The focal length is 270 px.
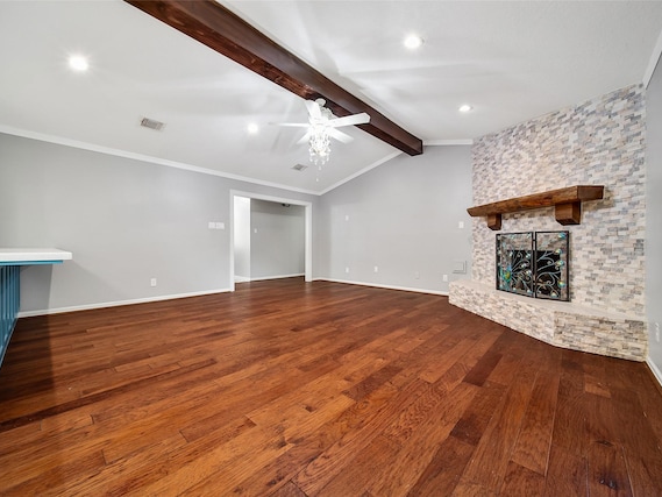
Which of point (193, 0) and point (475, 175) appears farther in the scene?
point (475, 175)

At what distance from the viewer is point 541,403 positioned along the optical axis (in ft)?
5.77

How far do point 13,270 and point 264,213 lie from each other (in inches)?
203

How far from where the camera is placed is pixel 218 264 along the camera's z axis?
17.4 ft

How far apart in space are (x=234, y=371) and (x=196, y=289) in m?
3.47

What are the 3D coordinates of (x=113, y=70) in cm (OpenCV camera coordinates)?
(-223, -181, 266)

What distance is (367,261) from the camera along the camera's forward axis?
643cm

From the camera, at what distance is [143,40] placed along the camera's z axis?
2.39m

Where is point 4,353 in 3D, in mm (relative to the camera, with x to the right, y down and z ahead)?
(-2837, 908, 2201)

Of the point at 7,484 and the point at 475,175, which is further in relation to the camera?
the point at 475,175

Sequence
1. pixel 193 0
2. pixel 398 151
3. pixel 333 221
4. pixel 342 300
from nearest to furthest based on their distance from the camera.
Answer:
1. pixel 193 0
2. pixel 342 300
3. pixel 398 151
4. pixel 333 221

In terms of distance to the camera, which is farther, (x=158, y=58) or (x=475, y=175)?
(x=475, y=175)

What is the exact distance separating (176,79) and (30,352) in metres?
3.01

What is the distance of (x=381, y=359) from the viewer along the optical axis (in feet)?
7.68

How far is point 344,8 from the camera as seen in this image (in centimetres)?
217

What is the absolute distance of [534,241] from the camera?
144 inches

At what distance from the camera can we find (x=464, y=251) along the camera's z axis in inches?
199

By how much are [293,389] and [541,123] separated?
4394mm

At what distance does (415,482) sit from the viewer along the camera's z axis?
1133 millimetres

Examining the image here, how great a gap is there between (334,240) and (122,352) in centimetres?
524

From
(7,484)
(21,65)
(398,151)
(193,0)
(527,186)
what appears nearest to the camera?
(7,484)

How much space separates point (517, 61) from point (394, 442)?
336cm

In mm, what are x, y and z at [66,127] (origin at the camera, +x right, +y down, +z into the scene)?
(-3458, -1578, 3368)
